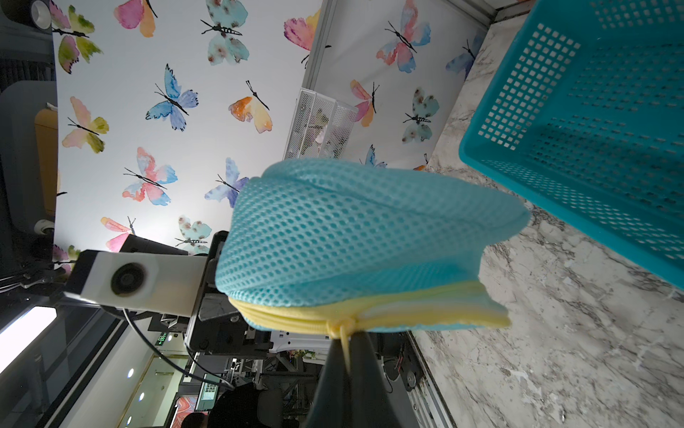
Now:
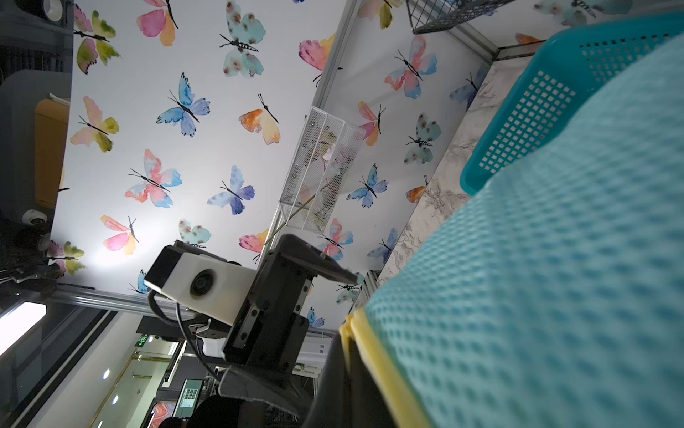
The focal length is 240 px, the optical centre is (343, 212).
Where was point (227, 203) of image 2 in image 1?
[224, 196]
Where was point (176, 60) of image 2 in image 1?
[159, 51]
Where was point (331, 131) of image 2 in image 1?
[324, 113]
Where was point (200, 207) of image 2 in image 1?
[198, 203]
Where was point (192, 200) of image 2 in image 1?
[189, 196]
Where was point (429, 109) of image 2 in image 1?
[425, 83]
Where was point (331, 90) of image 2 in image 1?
[320, 70]
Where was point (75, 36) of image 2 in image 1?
[54, 35]
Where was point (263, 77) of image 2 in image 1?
[250, 63]
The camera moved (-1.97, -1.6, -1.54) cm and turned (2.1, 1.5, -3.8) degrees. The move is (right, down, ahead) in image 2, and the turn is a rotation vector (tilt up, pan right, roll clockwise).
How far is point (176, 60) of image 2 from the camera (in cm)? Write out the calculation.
In image 1: (159, 51)
Lens distortion: small, but non-square pixels can throw off triangulation
Depth ~ 57.9 cm
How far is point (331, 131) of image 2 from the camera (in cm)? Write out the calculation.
In image 1: (324, 113)
Lens distortion: small, but non-square pixels can throw off triangulation
Depth ~ 57.5 cm
